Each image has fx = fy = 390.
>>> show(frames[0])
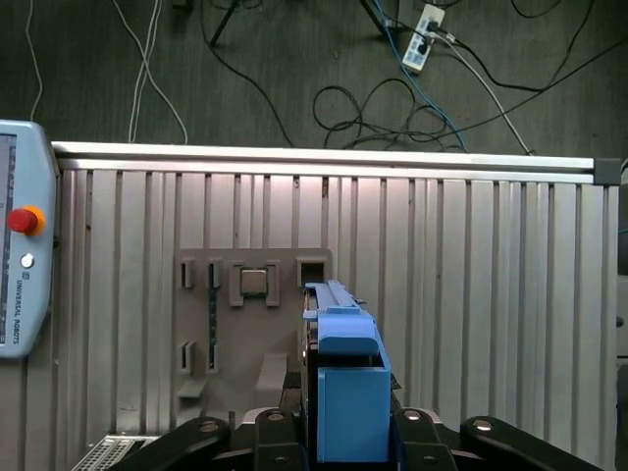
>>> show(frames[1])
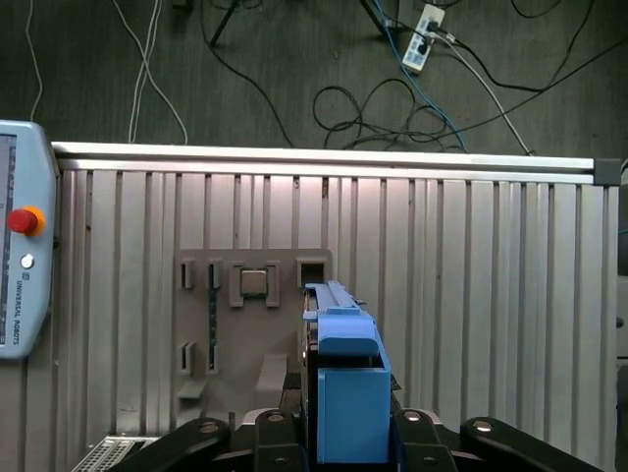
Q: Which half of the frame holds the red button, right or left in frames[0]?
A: left
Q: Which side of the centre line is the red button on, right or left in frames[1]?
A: left
